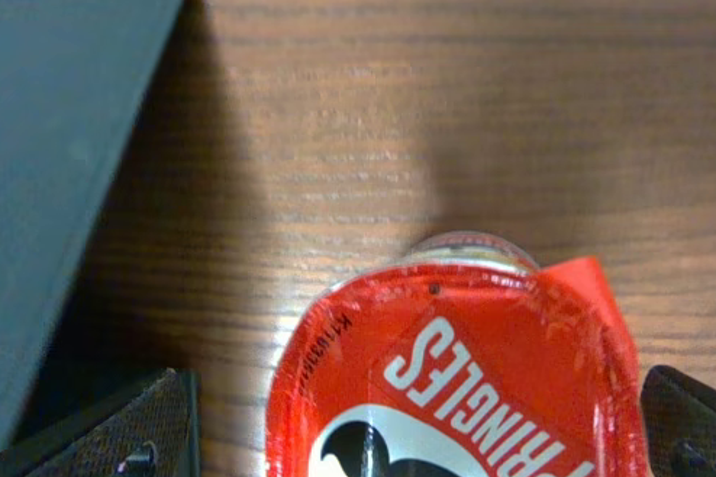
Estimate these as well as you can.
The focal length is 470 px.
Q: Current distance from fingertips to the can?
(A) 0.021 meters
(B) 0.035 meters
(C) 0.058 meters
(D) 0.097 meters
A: A
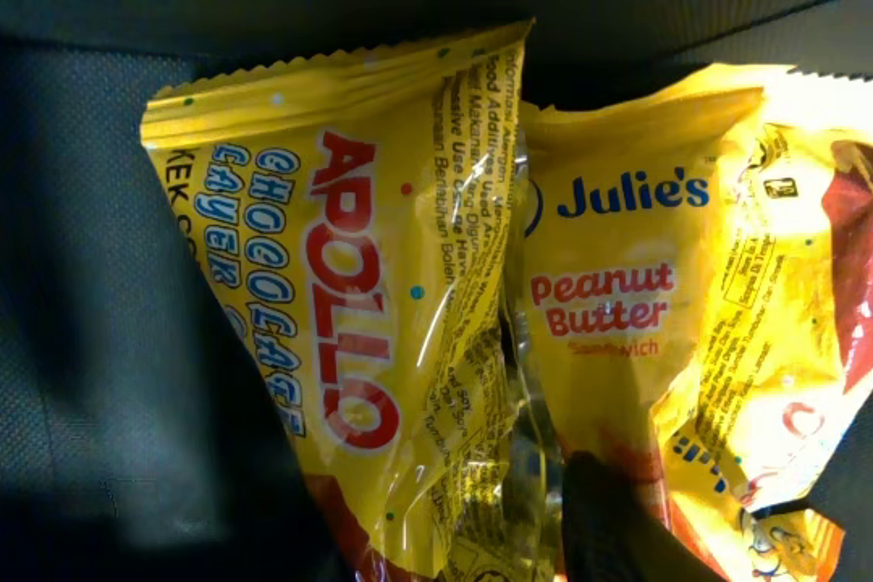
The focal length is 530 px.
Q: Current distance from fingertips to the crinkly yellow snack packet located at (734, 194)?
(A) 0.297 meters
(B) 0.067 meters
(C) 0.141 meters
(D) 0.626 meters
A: B
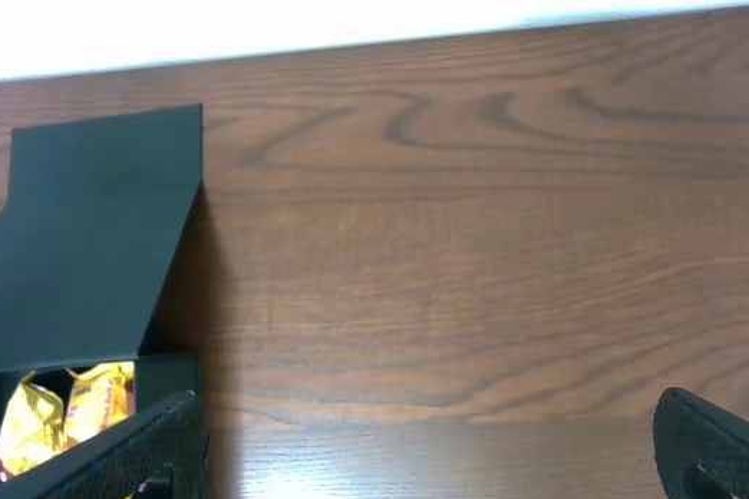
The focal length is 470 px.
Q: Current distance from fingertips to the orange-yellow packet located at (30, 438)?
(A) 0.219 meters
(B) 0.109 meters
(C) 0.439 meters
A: C
